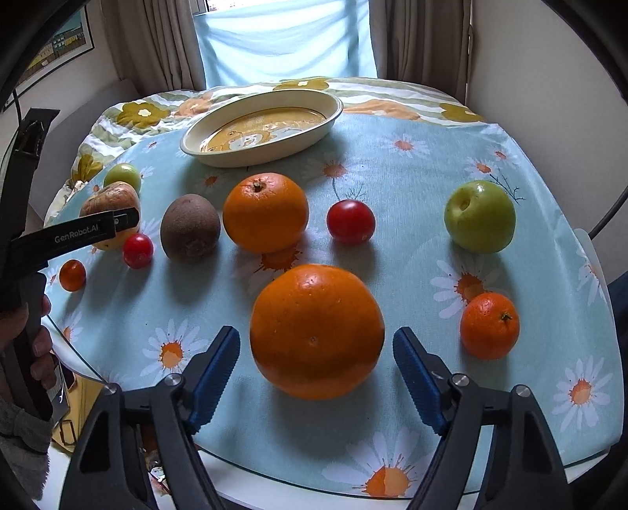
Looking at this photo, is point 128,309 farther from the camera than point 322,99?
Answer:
nope
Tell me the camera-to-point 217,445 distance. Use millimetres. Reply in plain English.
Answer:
Around 98 millimeters.
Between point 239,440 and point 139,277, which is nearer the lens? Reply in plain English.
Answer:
Point 239,440 sits closer.
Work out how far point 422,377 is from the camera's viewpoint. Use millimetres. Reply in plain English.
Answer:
I'd say 75 millimeters.
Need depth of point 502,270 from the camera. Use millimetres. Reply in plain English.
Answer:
Roughly 141 millimeters.
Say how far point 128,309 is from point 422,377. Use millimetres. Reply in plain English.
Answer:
It comes to 206 millimeters.
